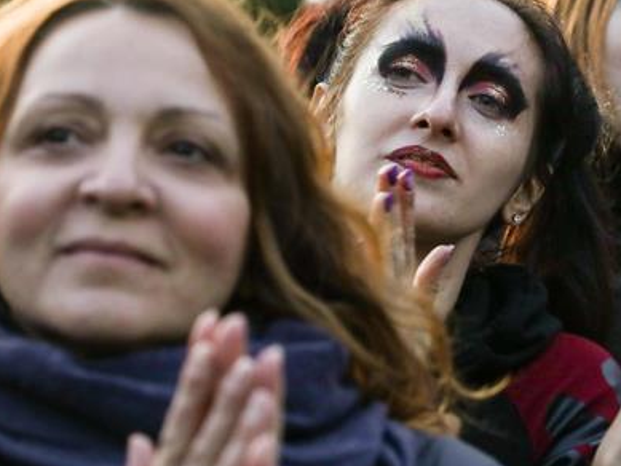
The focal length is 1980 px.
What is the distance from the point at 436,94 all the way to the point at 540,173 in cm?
30

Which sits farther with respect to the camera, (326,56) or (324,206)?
(326,56)

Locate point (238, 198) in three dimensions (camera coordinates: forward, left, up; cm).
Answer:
(234, 8, 4)

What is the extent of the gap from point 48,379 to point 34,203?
211 millimetres

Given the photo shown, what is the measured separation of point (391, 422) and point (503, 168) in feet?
2.85

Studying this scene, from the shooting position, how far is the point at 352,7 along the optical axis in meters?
3.50

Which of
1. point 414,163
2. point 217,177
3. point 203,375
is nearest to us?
point 203,375

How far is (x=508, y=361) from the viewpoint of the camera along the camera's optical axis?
2950 mm

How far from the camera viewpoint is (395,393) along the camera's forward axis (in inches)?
97.4

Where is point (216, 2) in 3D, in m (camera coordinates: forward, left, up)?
(2.44, 0.12, 0.28)

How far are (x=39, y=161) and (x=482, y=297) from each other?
983 mm

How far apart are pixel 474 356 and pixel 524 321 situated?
10cm

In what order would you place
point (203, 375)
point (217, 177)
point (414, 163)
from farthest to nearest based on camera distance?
point (414, 163), point (217, 177), point (203, 375)

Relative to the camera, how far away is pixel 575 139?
3.34 meters

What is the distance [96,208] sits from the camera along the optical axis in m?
2.25

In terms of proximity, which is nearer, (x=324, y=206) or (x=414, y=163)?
(x=324, y=206)

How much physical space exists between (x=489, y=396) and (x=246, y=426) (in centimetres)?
106

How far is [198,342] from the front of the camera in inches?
78.1

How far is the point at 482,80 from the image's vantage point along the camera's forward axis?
317cm

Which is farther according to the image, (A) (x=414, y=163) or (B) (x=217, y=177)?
(A) (x=414, y=163)

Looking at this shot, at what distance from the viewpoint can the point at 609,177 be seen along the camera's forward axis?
359cm

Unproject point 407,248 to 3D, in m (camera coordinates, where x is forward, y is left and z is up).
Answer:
(2.79, -0.14, -0.02)

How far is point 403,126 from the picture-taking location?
312cm
